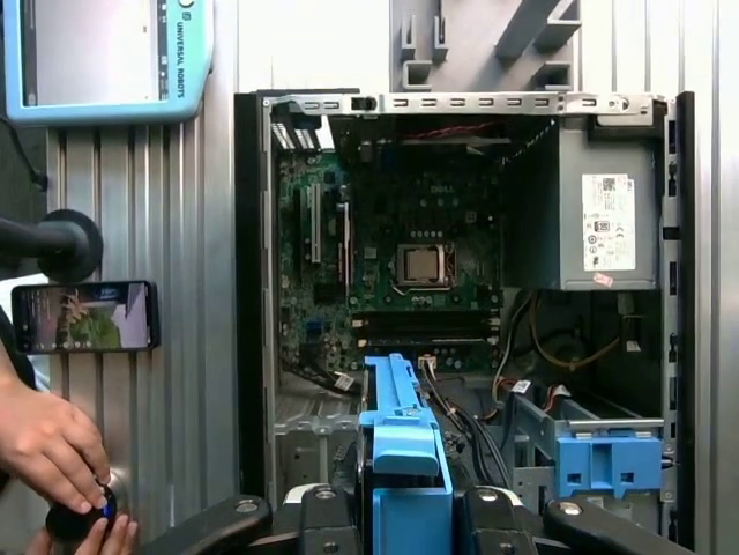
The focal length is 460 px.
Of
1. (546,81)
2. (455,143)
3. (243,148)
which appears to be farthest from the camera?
(546,81)

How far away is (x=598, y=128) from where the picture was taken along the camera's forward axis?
0.357m

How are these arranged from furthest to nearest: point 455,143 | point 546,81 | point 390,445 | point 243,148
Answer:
1. point 546,81
2. point 455,143
3. point 243,148
4. point 390,445

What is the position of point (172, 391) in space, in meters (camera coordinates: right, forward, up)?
(-0.226, 0.521, -0.124)

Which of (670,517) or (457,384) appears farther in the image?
(457,384)

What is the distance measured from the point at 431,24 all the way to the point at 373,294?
0.310 meters

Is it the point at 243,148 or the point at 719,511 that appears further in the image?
the point at 719,511

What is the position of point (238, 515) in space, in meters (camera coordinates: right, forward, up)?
(-0.029, 0.101, -0.052)

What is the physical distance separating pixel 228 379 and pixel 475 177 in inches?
14.17

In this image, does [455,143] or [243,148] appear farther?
[455,143]

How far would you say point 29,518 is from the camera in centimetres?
55.4

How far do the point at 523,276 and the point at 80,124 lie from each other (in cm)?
49.9

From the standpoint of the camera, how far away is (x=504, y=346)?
510mm

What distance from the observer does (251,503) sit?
105 millimetres

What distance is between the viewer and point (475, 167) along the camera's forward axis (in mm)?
504

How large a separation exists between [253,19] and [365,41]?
131 millimetres

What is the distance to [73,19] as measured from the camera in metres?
0.490

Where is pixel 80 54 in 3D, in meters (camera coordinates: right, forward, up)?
(-0.314, 0.490, 0.247)

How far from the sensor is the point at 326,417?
398 millimetres

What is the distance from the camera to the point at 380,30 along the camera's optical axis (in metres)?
0.521

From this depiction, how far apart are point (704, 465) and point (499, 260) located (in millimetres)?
346

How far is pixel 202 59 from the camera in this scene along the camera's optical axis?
479 millimetres

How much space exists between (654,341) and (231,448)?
44.3cm
